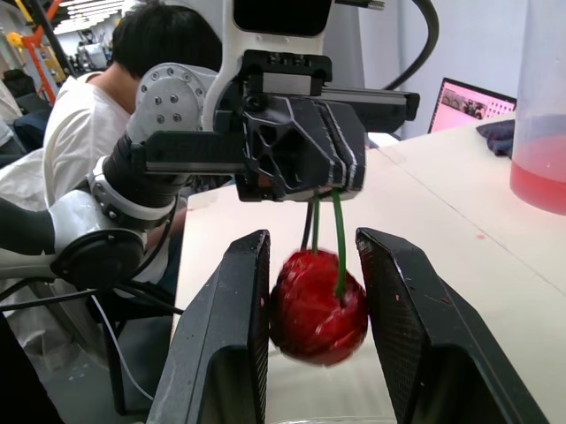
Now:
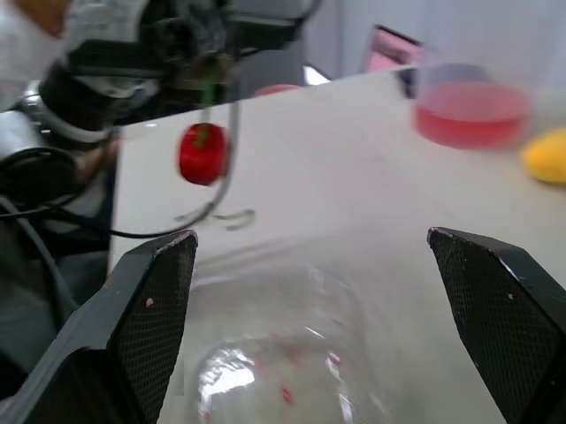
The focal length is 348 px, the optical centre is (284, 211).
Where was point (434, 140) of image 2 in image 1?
[538, 204]
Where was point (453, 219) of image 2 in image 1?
out of view
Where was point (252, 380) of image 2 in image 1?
out of view
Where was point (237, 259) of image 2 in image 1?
hidden
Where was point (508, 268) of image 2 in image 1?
on the gripper
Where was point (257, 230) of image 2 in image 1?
hidden
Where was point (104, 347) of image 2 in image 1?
on the gripper
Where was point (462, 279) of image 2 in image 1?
on the gripper
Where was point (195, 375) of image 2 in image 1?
out of view
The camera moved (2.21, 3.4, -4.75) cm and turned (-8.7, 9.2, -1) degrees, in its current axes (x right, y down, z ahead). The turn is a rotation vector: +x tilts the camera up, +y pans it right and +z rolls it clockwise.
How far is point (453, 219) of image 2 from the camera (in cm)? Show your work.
In image 1: out of view, so can't triangulate
Estimated depth ≈ 39.5 cm
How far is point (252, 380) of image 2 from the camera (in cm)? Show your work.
In image 1: out of view, so can't triangulate
Estimated depth ≈ 28.1 cm
